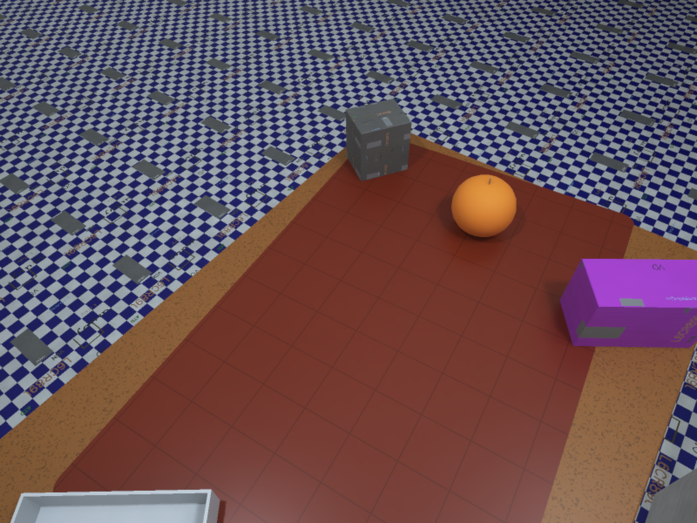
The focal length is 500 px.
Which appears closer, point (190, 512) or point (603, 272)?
point (190, 512)

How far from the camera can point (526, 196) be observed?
0.73 m

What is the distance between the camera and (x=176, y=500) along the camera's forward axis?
462 millimetres

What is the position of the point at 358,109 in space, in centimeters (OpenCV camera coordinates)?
(1.5, -22.1, 72.6)

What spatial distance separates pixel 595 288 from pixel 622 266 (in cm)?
4.8

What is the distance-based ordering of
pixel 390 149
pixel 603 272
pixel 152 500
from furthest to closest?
pixel 390 149 > pixel 603 272 > pixel 152 500

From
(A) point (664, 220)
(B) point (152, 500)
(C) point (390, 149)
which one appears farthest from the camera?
(A) point (664, 220)

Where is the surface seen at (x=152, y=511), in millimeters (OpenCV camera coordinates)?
(-182, 232, 465)

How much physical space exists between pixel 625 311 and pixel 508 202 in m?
0.19

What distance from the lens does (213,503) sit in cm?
45.2

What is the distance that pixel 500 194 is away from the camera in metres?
0.63

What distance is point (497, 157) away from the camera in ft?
5.94

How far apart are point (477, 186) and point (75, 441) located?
21.16 inches

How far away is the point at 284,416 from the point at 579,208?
49.8cm

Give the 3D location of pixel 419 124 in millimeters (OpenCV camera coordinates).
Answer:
(277, -535, 1948)

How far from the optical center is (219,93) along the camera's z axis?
2.11 metres

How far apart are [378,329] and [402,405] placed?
0.320 feet

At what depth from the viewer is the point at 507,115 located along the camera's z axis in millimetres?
1974

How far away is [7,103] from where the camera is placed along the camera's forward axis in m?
2.10

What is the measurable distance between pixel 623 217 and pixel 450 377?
0.36 m

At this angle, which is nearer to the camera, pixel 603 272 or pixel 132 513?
pixel 132 513

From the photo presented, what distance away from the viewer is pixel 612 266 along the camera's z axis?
1.775ft
